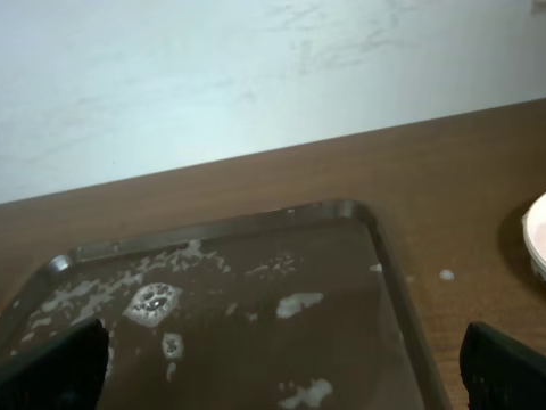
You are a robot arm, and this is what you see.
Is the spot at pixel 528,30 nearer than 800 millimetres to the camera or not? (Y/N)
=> Y.
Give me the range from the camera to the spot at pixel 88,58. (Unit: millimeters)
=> 562 millimetres.
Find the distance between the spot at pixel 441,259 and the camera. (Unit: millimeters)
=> 338 millimetres.
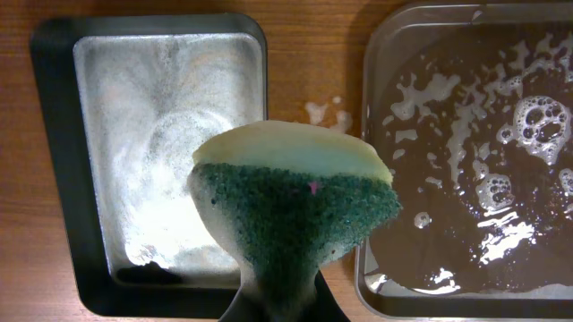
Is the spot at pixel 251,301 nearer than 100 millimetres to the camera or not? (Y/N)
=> Y.
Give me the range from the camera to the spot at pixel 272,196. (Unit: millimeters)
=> 71 millimetres.
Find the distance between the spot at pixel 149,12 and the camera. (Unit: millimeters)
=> 258 millimetres.
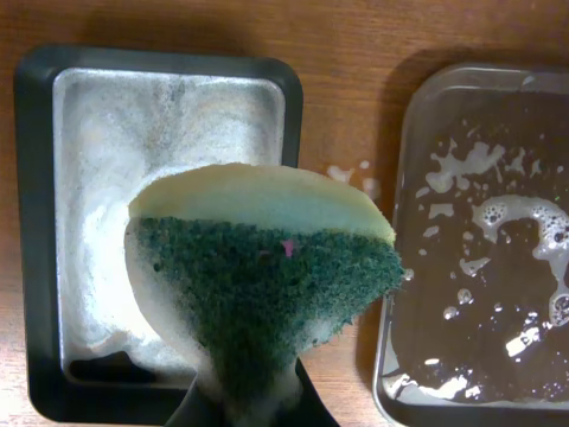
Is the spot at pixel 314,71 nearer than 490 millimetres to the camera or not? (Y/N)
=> Y.
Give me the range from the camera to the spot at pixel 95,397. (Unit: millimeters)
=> 301 millimetres.
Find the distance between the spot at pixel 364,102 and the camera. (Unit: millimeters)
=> 301 millimetres.
